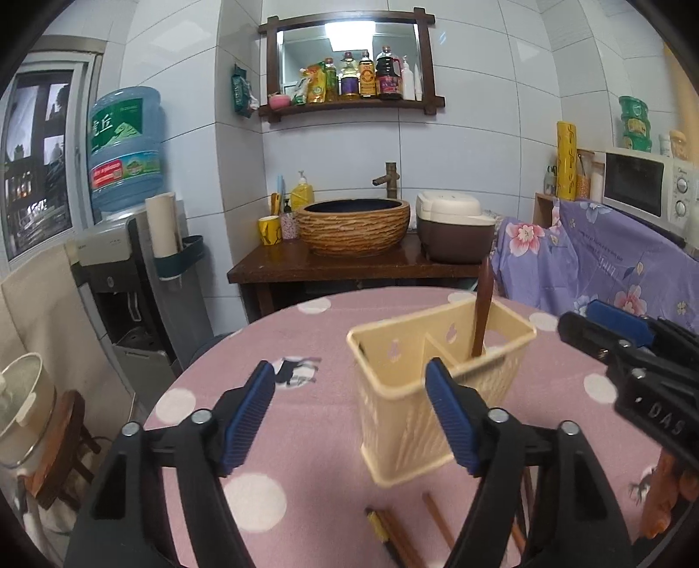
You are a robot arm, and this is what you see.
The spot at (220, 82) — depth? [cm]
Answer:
59.0
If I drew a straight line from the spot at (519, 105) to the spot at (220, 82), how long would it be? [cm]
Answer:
126.5
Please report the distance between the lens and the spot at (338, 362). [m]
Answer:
0.398
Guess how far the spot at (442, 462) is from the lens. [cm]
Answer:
23.0
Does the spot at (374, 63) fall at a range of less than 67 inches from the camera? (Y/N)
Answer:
Y
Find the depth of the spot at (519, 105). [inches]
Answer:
33.0
